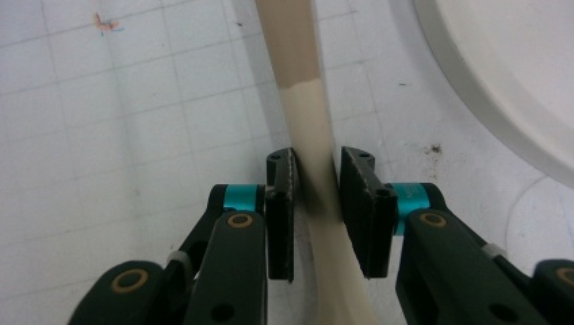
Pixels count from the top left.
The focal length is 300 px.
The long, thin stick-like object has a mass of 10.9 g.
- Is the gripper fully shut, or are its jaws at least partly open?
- Partly open
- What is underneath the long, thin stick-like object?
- A pale surface marked with faint grid lines is underneath it.
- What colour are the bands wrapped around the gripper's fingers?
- The bands are teal.
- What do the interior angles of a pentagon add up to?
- 540 degrees
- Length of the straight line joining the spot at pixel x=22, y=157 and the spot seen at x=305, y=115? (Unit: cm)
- The actual distance between the spot at pixel x=22, y=157 and the spot seen at x=305, y=115 is close to 11.3 cm.
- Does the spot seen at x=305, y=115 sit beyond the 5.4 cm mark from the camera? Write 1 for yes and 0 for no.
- 1
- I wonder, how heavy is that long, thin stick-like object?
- It has a mass of 10.9 g.
